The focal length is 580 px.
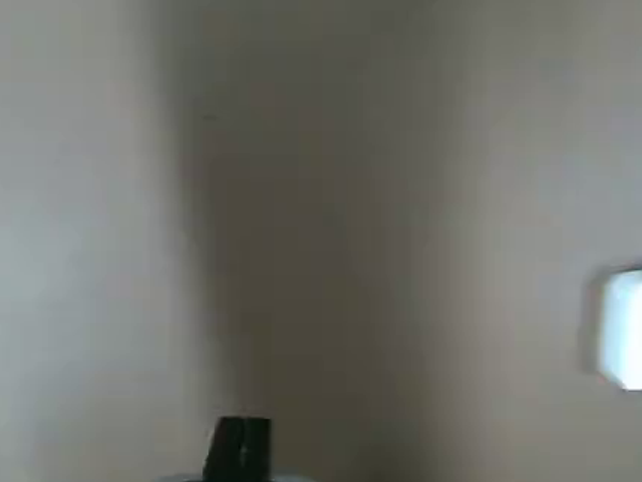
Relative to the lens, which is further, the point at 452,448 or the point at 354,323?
the point at 452,448

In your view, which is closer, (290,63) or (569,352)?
(290,63)

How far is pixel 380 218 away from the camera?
1.329ft

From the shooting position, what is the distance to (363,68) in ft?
1.244

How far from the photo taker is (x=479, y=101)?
0.401 meters

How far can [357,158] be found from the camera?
392 mm

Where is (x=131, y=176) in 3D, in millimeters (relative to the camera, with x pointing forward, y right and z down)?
(364, -121, -41)

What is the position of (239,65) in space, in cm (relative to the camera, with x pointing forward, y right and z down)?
(36.3, -5.1, -10.9)

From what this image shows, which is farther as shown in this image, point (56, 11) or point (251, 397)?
point (251, 397)

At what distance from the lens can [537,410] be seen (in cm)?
46.7

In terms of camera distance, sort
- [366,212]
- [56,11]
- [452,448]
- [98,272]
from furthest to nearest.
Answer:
[452,448] → [366,212] → [98,272] → [56,11]

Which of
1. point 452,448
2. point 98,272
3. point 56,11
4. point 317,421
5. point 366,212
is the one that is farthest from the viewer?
point 452,448

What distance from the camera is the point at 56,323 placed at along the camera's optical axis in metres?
0.375

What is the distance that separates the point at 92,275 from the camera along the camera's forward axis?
0.372 meters

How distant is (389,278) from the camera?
41.6 centimetres

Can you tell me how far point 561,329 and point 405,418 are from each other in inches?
5.38

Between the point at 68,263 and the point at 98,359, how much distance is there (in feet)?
0.230

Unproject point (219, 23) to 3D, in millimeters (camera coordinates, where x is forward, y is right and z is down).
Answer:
(355, -62, -133)

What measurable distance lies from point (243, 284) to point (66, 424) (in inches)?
6.28

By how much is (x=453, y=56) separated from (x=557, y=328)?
0.218 m

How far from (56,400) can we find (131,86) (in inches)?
8.60

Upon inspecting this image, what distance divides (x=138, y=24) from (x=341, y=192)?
16.5cm

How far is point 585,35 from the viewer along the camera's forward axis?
40.6 cm
